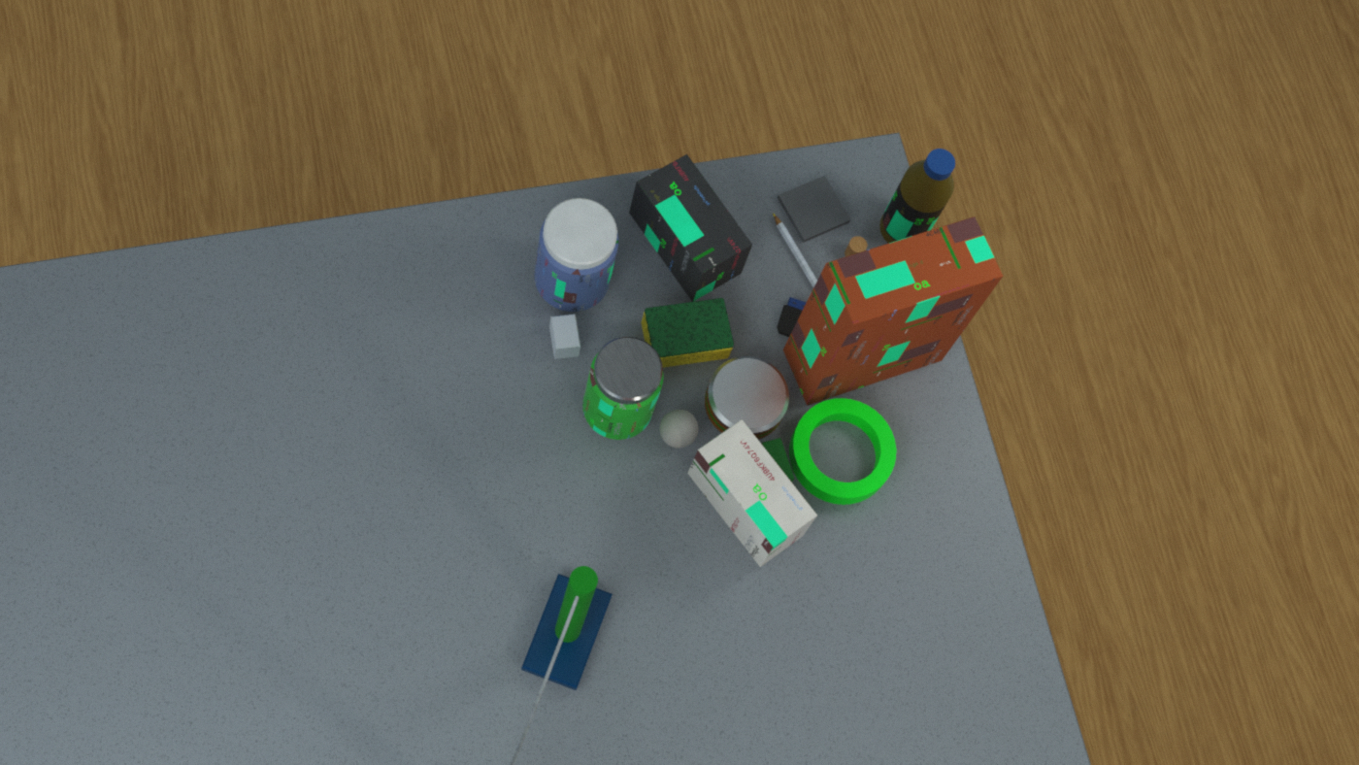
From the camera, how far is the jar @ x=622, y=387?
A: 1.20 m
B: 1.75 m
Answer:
B
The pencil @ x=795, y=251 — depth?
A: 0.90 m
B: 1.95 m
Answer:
B
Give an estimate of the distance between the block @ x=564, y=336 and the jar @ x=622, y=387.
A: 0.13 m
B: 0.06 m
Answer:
A
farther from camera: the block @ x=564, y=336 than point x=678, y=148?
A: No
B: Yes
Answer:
A
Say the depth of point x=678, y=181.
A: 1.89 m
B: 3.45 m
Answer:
A
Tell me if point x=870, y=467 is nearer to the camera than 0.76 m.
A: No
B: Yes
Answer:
A
